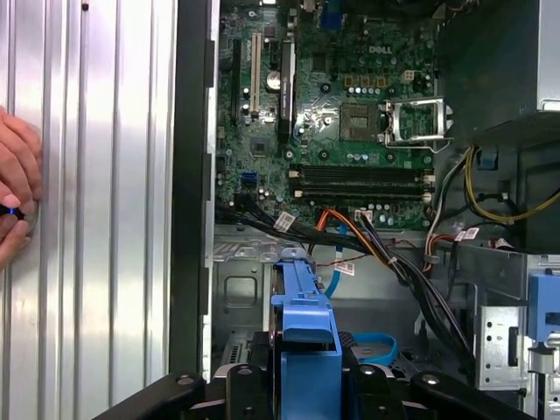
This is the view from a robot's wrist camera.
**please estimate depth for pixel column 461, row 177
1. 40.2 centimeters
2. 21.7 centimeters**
1.

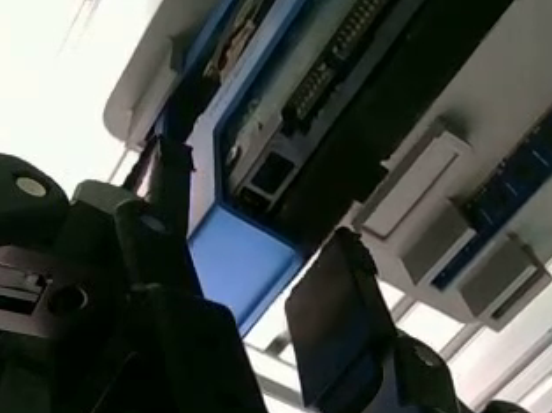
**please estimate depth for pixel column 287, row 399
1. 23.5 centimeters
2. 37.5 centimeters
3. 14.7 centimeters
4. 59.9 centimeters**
2.

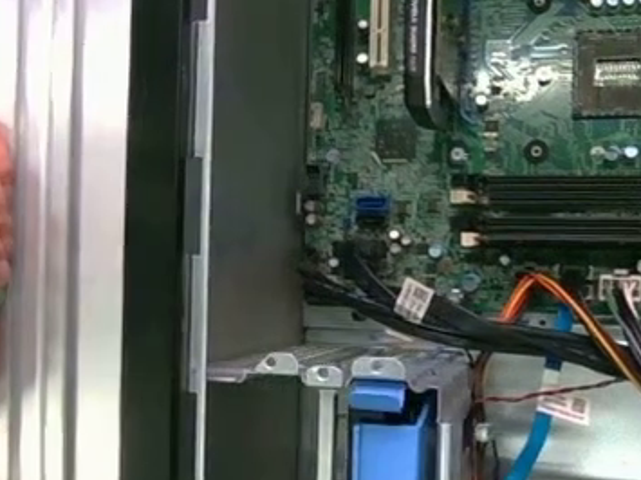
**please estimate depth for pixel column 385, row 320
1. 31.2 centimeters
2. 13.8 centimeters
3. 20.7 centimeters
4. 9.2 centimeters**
1.

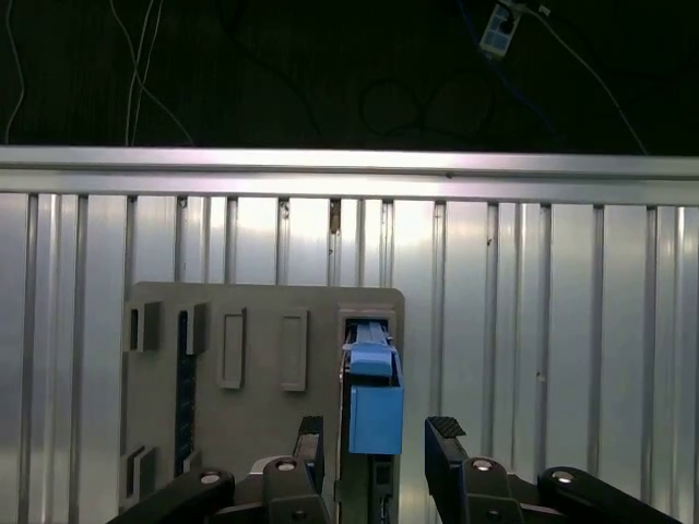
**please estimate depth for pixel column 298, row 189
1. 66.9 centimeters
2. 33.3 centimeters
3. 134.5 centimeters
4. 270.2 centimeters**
2.

